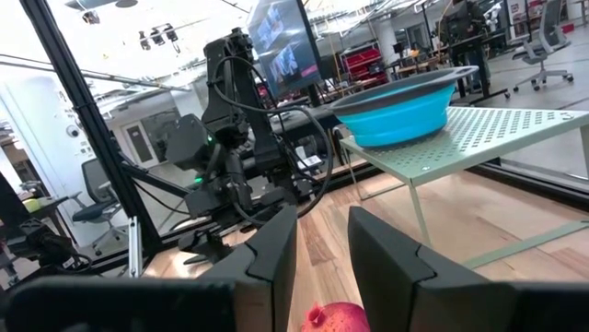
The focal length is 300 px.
Relative to where the gripper currently aims, the red fruit lies 23 millimeters to the right and 139 millimeters down.
Moving straight along its axis, the tool tip reaches the level of the blue bowl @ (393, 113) after 303 millimeters.
The blue bowl is positioned to the gripper's right.
